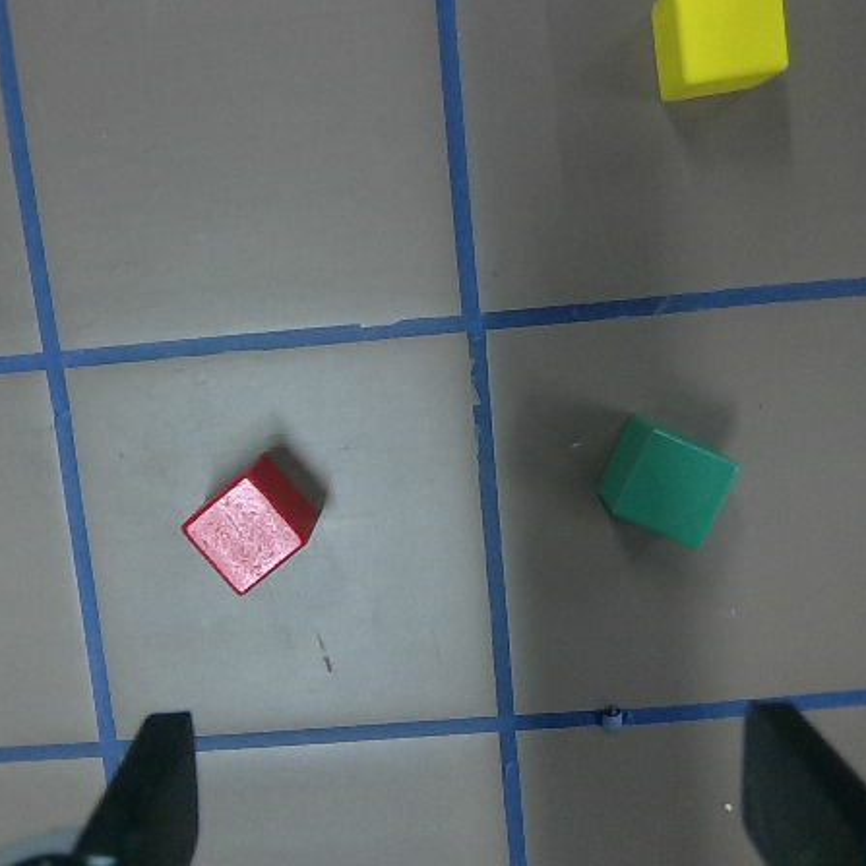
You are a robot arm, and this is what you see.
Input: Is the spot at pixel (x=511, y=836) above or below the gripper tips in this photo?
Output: Below
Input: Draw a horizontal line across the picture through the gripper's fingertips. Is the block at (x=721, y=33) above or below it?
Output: Above
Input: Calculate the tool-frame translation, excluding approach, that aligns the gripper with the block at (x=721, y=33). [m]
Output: Right 0.139 m, up 0.200 m
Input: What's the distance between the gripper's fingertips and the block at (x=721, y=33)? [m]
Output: Approximately 0.376 m
